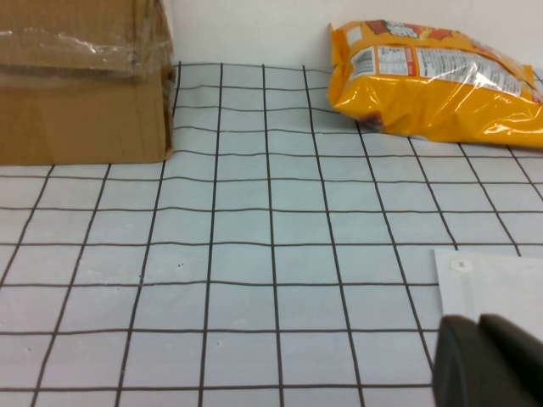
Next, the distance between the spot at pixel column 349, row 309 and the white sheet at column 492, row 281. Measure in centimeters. It comes to 11.9 cm.
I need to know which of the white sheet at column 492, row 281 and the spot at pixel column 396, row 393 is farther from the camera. the white sheet at column 492, row 281
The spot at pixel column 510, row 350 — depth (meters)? 0.096 m.
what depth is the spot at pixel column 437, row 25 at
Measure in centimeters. The depth is 61.7 cm.
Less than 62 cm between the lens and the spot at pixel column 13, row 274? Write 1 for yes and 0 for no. 1
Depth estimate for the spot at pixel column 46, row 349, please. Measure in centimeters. About 32.9 cm.
